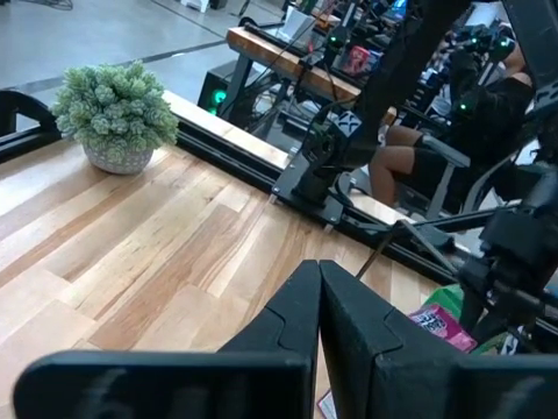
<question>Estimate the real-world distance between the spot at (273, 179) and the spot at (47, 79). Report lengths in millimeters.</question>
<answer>2453</answer>
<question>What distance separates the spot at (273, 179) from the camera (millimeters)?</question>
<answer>700</answer>
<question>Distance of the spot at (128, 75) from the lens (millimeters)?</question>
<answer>499</answer>
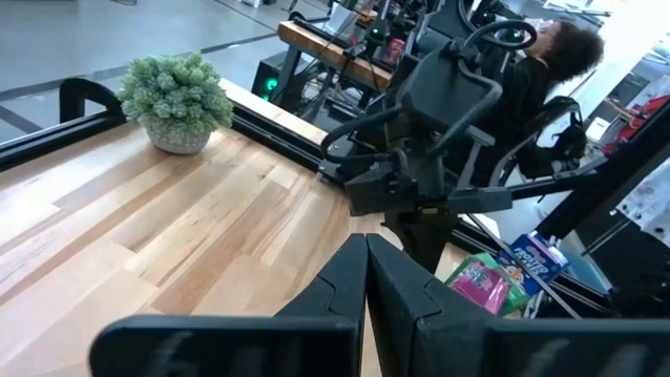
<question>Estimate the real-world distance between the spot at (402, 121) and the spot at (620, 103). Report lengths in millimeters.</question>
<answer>5143</answer>
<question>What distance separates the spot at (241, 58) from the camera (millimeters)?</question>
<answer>3513</answer>
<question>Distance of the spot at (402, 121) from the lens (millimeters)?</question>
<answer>334</answer>
